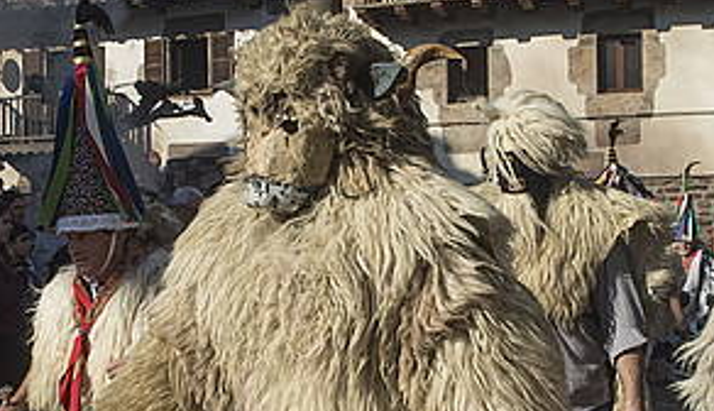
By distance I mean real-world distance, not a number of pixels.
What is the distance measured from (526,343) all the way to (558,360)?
16cm

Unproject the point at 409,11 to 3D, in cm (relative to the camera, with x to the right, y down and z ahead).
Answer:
(98, -364, 2233)

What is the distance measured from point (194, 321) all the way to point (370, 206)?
0.52m

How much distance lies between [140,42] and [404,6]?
5.71 meters

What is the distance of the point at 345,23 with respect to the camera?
3.00 m

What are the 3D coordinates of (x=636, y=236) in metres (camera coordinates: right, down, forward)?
(1.05, 0.11, 4.49)

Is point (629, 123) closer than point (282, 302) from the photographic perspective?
No

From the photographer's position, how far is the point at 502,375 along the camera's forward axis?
263cm

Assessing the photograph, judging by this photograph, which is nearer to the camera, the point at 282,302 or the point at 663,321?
the point at 282,302

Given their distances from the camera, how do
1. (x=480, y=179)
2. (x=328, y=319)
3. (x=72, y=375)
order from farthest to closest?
1. (x=480, y=179)
2. (x=72, y=375)
3. (x=328, y=319)

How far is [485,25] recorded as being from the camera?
22.6 meters

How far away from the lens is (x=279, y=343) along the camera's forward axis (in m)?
2.70

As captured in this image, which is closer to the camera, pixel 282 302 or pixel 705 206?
pixel 282 302

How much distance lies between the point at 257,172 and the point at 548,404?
880mm

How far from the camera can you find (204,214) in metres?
3.02

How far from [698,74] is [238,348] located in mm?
19977

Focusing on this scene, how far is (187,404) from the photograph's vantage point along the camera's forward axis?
2.92 m

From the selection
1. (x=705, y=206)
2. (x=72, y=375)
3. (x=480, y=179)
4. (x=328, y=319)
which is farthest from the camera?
(x=705, y=206)

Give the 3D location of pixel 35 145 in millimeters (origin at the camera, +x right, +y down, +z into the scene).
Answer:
(-6465, -1204, 23729)

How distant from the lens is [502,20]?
2253 cm

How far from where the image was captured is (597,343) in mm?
4403

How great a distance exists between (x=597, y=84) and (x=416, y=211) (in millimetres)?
20046

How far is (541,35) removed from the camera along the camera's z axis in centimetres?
2233
